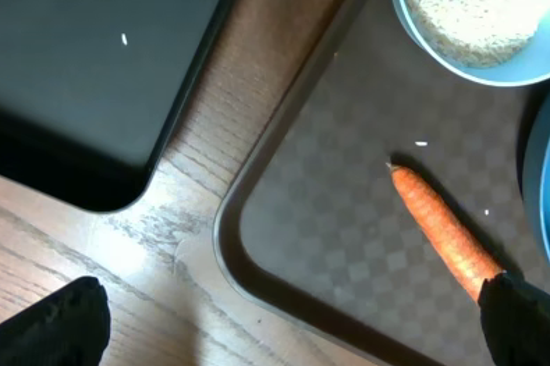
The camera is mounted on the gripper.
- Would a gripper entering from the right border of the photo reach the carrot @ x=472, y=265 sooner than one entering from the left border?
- yes
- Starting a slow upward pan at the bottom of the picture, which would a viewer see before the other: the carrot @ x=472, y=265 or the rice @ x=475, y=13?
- the carrot
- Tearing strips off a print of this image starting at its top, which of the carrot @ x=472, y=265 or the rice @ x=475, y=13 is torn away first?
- the rice
